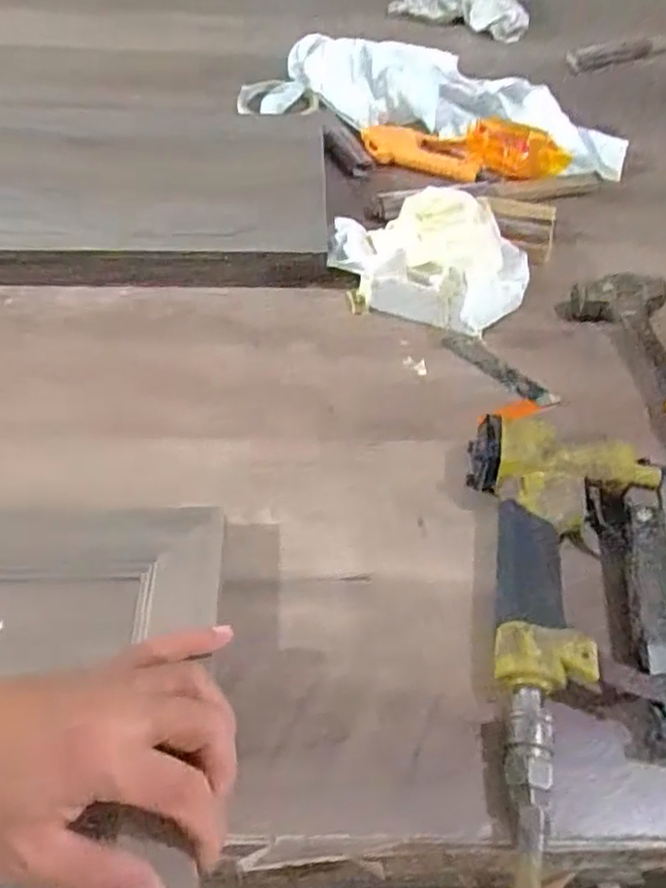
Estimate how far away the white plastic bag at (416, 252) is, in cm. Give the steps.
Edges: (326, 264), (529, 264)
Physical span ≈ 16.7 cm
Apparent span = 529 − 326 = 203 px
Focal length ≈ 700 px
Depth = focal length × physical span / apparent span = 700 × 16.7 / 203 = 57.6 cm
